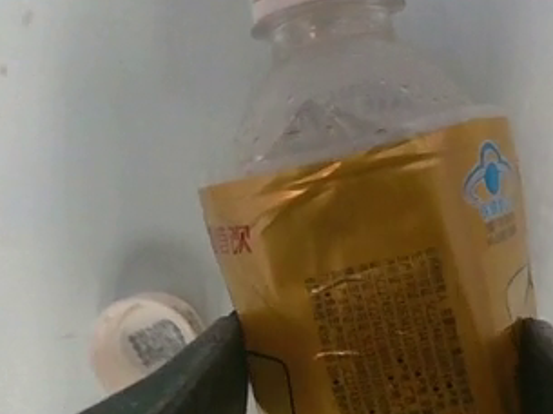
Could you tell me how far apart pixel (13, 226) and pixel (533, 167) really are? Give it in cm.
Somewhere around 14.1 cm.
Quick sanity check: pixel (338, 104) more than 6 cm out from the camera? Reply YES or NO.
YES
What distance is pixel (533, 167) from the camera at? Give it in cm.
17.6 cm from the camera.
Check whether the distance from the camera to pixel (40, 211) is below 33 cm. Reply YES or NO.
YES
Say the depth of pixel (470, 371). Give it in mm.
Close to 120 mm.
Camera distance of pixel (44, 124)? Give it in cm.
20.2 cm or so.
